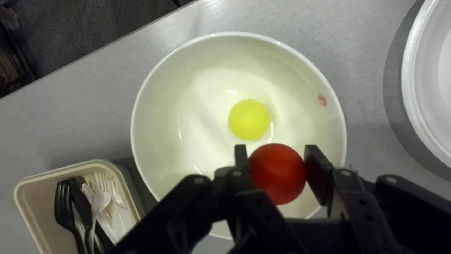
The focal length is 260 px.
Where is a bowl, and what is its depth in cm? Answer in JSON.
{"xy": [169, 102], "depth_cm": 26.0}
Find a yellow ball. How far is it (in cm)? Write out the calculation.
Location: (248, 120)
Opposite edges: (228, 120), (270, 120)
Span in the image = 270 − 228 = 42 px
Actual span ≈ 4.1 cm
Depth = focal length × actual span / span in the image = 260 × 4.1 / 42 = 25.4 cm
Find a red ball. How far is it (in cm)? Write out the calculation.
Location: (277, 174)
Opposite edges: (256, 149), (301, 192)
Span in the image = √((301 − 256)² + (192 − 149)²) = 62 px
Actual span ≈ 3.9 cm
Depth = focal length × actual span / span in the image = 260 × 3.9 / 62 = 16.4 cm
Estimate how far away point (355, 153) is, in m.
0.273
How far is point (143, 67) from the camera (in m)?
0.291
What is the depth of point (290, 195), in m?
0.159
